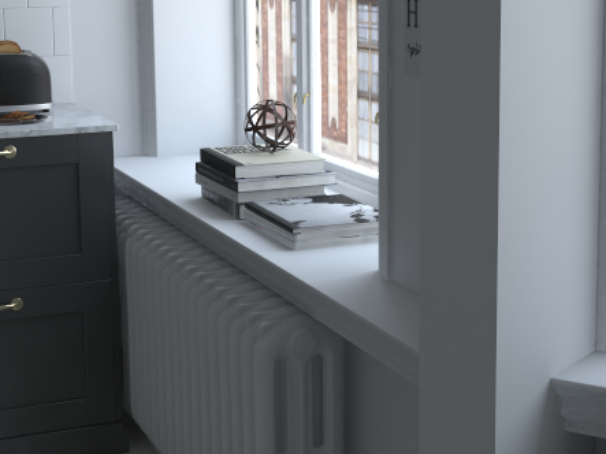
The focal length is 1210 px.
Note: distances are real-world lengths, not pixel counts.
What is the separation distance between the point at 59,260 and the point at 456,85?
2.08 metres

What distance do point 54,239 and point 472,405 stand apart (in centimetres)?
201

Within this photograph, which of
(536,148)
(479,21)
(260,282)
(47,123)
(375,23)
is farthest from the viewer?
(47,123)

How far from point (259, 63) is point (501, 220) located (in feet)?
8.12

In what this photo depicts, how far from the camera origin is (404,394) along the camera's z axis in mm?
2597

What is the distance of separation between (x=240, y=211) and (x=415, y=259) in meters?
0.81

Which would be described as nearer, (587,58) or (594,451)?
(587,58)

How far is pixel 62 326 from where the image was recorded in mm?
3670

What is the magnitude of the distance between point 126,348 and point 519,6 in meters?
2.32

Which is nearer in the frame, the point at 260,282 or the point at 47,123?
the point at 260,282

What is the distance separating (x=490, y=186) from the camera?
1789 millimetres

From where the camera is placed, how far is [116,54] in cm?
418

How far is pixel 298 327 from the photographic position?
270cm

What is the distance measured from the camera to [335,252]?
284 cm

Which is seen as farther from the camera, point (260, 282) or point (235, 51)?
point (235, 51)

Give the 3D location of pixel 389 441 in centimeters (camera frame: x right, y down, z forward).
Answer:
(19, 46, 269)

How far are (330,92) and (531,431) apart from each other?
1851 millimetres

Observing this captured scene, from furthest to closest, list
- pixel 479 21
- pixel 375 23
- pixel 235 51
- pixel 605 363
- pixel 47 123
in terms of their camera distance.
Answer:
pixel 235 51 > pixel 47 123 > pixel 375 23 > pixel 605 363 > pixel 479 21

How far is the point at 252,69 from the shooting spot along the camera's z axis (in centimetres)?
423

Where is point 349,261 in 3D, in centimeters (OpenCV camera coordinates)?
(10, 8, 275)

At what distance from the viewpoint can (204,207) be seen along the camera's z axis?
11.0 feet

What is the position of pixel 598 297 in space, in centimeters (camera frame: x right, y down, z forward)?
(50, 12, 212)

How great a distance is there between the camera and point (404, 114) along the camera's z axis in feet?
8.10
